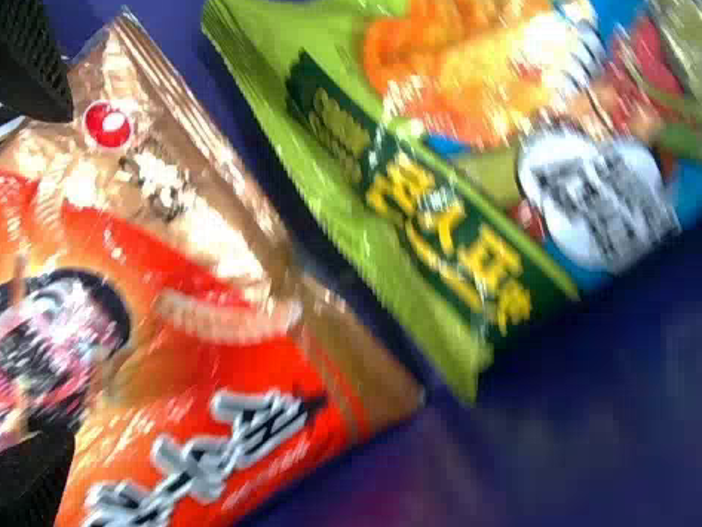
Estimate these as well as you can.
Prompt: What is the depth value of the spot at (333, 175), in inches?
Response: roughly 8.2 in

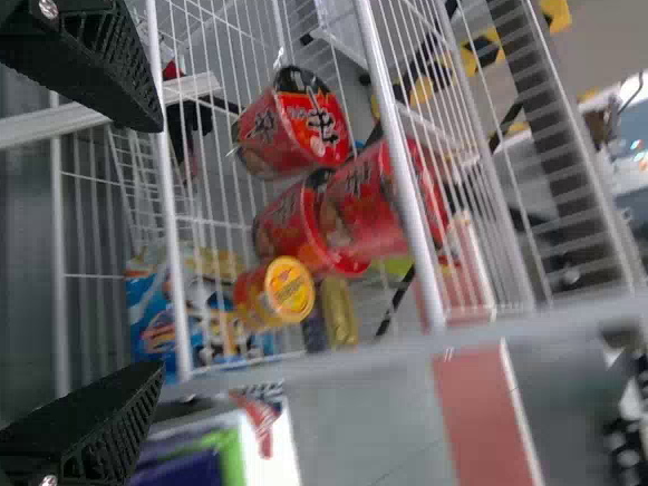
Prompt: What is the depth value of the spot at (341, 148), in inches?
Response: roughly 22.7 in

